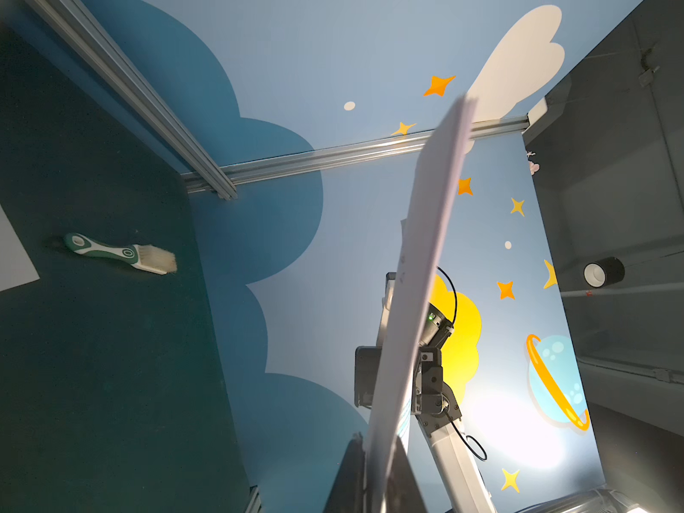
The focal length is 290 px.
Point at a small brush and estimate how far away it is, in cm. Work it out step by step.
Location: (151, 259)
Endpoints: (64, 237), (176, 265)
Span in the image = sqrt((176 - 64)^2 + (265 - 237)^2) = 115 px
Actual span ≈ 16.2 cm
Distance from the camera = focal length * actual span / span in the image = 290 * 16.2 / 115 = 40.9 cm
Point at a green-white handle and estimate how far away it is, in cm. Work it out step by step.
Location: (79, 243)
Endpoints: (64, 240), (138, 257)
Span in the image = sqrt((138 - 64)^2 + (257 - 240)^2) = 76 px
Actual span ≈ 9.1 cm
Distance from the camera = focal length * actual span / span in the image = 290 * 9.1 / 76 = 34.7 cm
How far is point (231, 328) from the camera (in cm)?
68.3
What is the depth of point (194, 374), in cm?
52.9
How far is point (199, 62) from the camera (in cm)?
42.0
